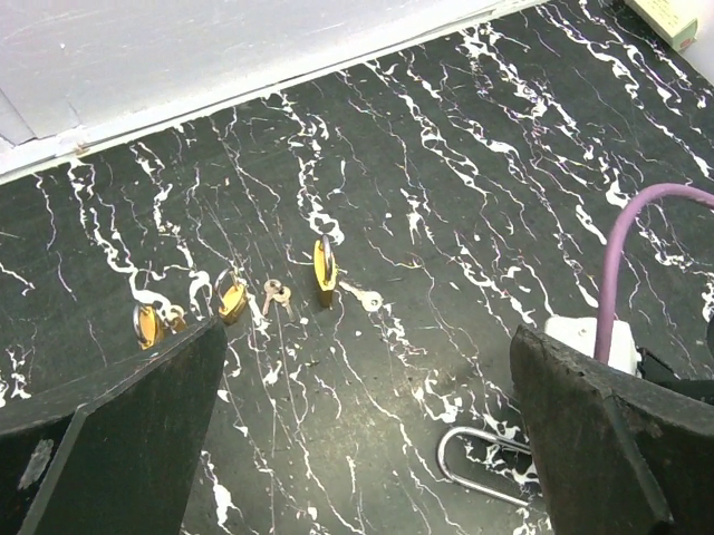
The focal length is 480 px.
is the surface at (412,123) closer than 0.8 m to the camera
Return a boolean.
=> true
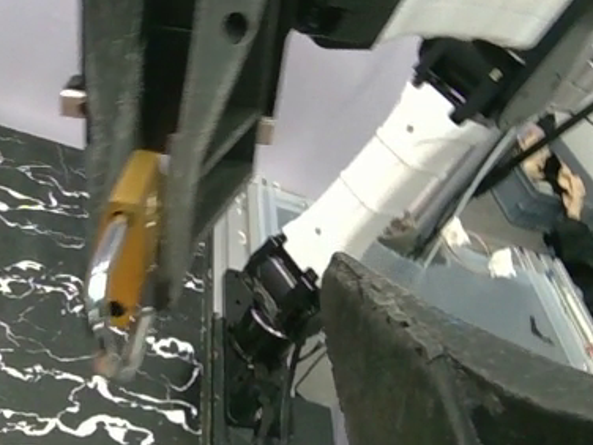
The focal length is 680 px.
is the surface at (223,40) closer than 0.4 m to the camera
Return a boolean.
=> true
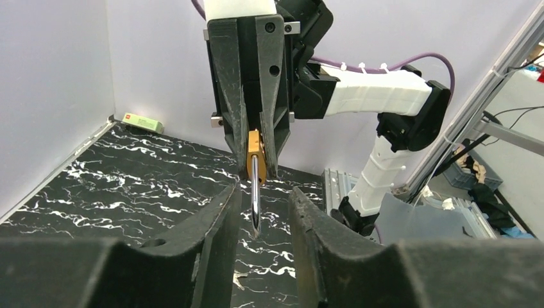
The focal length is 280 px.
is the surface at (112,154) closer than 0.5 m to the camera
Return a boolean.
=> false
